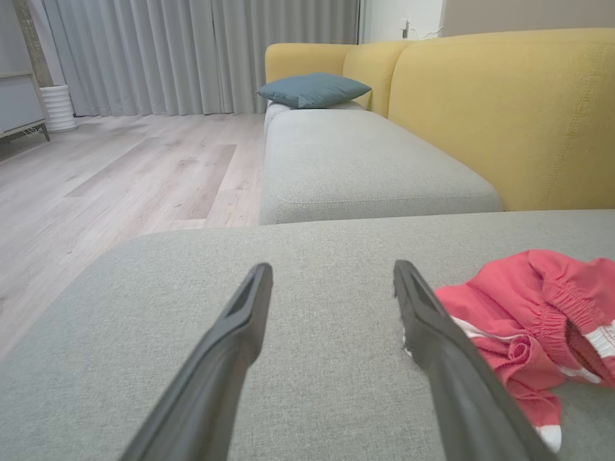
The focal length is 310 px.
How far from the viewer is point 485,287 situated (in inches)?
10.57

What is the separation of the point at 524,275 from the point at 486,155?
670 mm

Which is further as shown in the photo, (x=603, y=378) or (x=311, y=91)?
(x=311, y=91)

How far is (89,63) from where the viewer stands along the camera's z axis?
3290mm

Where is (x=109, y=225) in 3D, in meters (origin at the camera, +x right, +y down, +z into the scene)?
(-0.792, -0.019, 1.298)

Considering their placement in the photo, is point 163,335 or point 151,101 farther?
point 151,101

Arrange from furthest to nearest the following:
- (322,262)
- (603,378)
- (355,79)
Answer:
(355,79)
(322,262)
(603,378)

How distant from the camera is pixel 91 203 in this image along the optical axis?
1.48 meters

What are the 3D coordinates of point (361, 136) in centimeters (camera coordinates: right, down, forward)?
(17.5, -30.3, 101.0)

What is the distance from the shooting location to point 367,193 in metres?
0.67

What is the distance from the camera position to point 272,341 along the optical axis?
0.913 feet

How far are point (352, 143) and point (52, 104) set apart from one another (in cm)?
294.6

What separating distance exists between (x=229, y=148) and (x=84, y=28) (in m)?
2.29

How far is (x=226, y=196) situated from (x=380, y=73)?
102.9 cm

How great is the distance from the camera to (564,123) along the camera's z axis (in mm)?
585

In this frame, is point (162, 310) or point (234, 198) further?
point (234, 198)

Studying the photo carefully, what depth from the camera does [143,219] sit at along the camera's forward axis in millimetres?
1336

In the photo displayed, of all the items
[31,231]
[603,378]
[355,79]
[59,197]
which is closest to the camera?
[603,378]

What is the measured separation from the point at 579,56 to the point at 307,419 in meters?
0.79

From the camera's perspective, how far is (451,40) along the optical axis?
3.594 ft

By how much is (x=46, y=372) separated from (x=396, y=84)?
160.0 centimetres

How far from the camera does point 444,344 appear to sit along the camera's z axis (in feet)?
0.23

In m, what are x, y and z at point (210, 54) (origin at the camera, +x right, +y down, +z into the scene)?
(-0.994, -1.820, 3.335)
